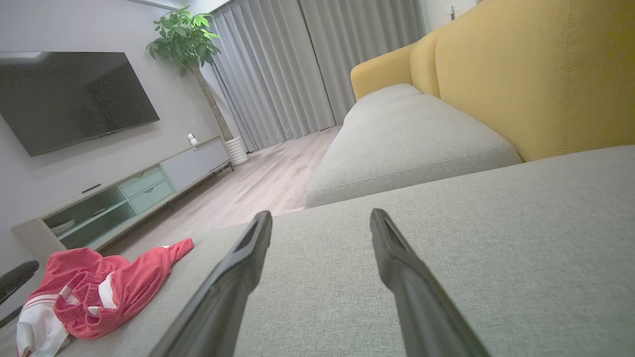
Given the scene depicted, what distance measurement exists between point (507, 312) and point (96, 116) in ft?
9.656

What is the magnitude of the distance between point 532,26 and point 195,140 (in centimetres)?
348.7

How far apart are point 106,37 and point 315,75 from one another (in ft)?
8.004

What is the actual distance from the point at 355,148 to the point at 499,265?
639mm

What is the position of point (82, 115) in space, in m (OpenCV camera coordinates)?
(-1.980, -0.695, 1.973)

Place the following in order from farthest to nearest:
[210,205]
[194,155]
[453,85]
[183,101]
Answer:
[183,101] > [194,155] > [210,205] > [453,85]

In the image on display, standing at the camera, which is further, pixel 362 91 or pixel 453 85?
pixel 362 91

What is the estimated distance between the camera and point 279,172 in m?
2.443

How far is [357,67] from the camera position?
2.747 meters

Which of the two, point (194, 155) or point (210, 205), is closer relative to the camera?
point (210, 205)

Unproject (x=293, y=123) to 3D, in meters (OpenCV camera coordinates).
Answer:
(-0.398, -1.222, 3.995)

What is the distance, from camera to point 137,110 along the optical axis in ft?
8.073

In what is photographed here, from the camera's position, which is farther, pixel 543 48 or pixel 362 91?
pixel 362 91

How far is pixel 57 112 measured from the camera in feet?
5.945

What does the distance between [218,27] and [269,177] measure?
2762mm

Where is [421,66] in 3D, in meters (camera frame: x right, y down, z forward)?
(0.729, -0.928, 1.700)

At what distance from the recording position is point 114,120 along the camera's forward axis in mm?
2224

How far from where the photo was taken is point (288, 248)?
379 mm

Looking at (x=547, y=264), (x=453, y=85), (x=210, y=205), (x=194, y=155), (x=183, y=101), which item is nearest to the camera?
(x=547, y=264)

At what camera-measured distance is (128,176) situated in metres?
1.981

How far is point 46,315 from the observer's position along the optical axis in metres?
0.368

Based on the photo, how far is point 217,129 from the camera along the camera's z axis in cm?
368.3

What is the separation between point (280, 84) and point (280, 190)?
2.524m
